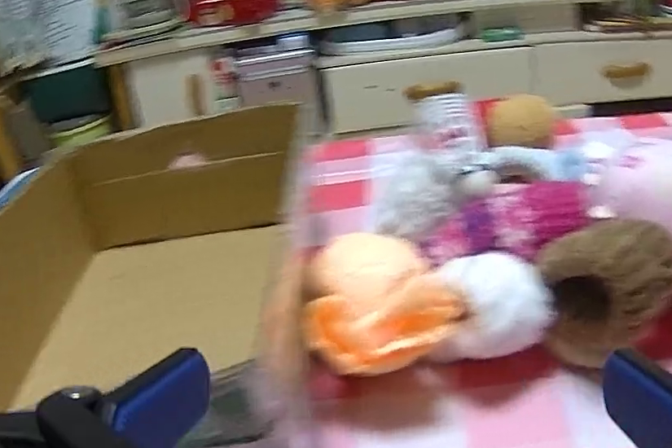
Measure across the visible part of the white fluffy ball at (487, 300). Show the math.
Actual size ≈ 5.2 cm
Endpoints: (484, 252), (492, 358)
Apparent size = sqrt((492 - 484)^2 + (358 - 252)^2) = 106 px
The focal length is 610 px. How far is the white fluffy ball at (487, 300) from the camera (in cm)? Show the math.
Depth = focal length * actual size / apparent size = 610 * 5.2 / 106 = 29.9 cm
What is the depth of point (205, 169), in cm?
44.2
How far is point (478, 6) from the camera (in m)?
1.388
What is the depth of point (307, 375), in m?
0.270
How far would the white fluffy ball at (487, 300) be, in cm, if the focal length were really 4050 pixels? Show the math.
Depth = focal length * actual size / apparent size = 4050 * 5.2 / 106 = 198.7 cm
